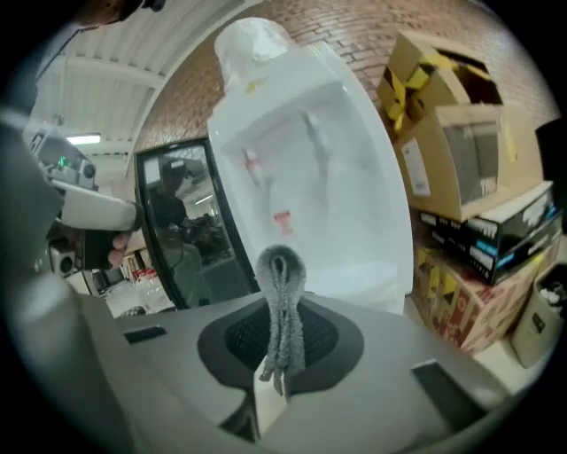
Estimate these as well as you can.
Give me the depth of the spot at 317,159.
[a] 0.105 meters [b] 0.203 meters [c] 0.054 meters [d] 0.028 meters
b
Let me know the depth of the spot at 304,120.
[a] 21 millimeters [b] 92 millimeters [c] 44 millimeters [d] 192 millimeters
d
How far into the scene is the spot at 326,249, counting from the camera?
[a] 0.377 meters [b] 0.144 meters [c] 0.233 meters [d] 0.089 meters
c
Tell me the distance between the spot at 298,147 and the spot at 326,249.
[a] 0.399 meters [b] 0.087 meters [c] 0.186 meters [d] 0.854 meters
c
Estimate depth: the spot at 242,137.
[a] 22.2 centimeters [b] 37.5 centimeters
a
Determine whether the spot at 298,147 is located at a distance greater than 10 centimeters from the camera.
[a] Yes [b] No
a
